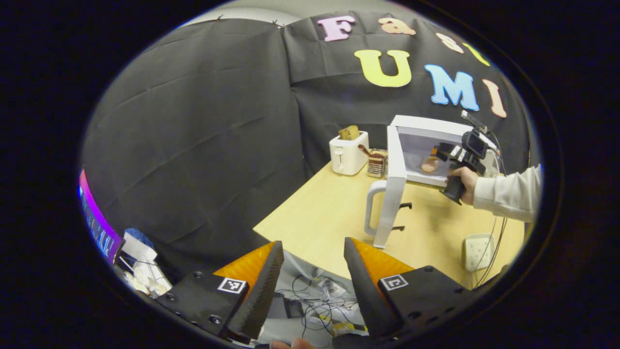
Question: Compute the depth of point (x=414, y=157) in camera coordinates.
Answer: 0.624 m.

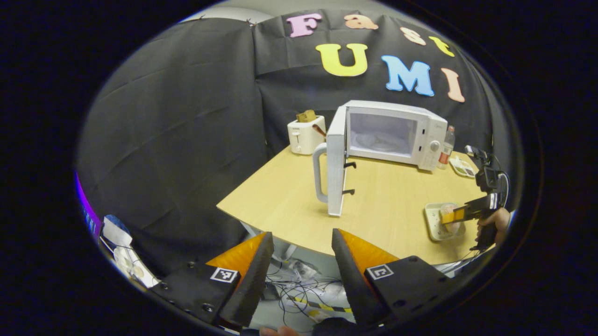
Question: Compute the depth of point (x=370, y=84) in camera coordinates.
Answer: 0.763 m.

